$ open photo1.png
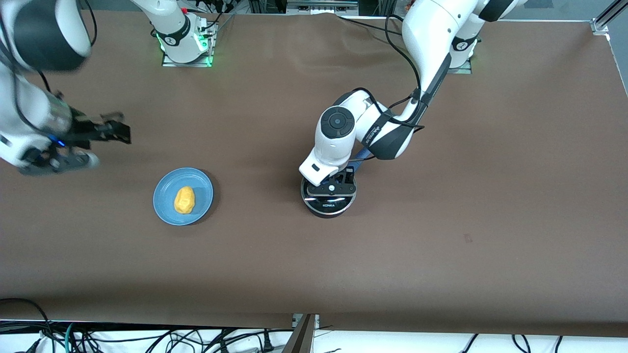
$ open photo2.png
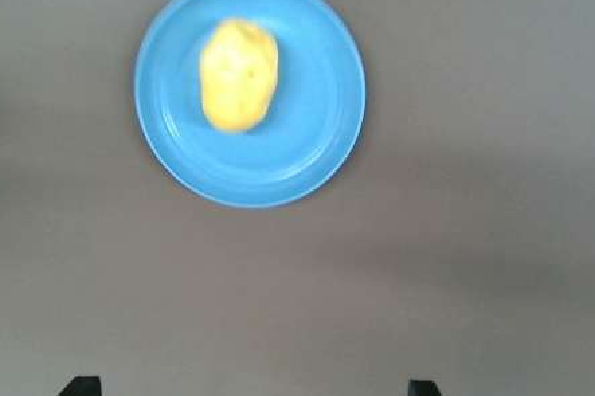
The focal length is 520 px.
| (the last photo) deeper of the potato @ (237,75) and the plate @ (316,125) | plate |
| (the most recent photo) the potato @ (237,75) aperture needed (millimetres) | 64 |
